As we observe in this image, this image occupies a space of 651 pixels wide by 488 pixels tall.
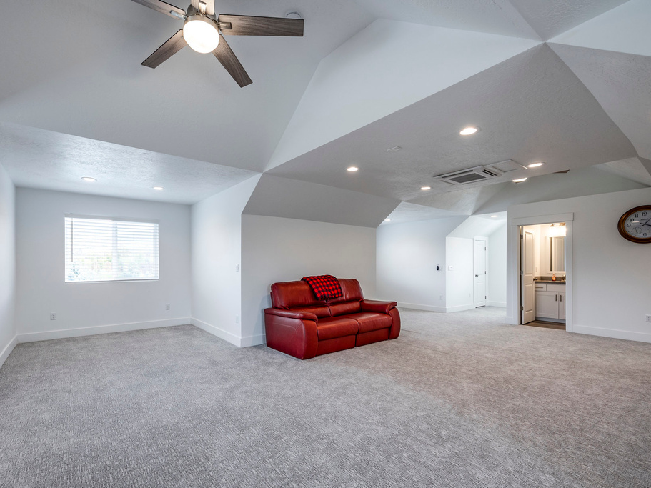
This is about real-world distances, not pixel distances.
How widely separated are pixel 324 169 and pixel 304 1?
1912mm

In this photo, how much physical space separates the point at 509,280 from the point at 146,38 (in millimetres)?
7052

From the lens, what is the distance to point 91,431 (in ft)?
8.26

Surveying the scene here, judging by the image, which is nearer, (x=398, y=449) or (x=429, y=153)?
(x=398, y=449)

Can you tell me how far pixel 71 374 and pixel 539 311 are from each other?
8.31 meters

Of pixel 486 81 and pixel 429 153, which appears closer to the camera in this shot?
pixel 486 81

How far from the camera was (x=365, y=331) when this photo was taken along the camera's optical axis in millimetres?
4985

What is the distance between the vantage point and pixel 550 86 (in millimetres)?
2240

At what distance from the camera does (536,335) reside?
5829 mm

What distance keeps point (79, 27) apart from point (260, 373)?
11.5ft

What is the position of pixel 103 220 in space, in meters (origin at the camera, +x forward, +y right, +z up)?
(5.88, -3.90, 0.41)

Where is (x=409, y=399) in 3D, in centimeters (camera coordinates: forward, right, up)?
(313, 77, -142)

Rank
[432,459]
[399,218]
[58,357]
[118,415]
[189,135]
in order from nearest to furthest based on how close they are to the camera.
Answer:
[432,459], [118,415], [189,135], [58,357], [399,218]

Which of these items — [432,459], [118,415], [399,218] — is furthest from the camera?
[399,218]

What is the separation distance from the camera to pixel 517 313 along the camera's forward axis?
684 centimetres

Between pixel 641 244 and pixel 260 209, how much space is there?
5945 millimetres

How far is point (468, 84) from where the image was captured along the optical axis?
2.25 meters

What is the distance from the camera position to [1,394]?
10.4 feet

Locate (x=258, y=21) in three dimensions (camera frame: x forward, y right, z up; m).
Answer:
(2.03, -0.41, 1.34)

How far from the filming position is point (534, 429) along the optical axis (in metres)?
2.57

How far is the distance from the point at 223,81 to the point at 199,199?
3443 mm

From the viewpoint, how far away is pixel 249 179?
472 cm

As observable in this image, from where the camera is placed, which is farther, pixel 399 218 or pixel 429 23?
pixel 399 218
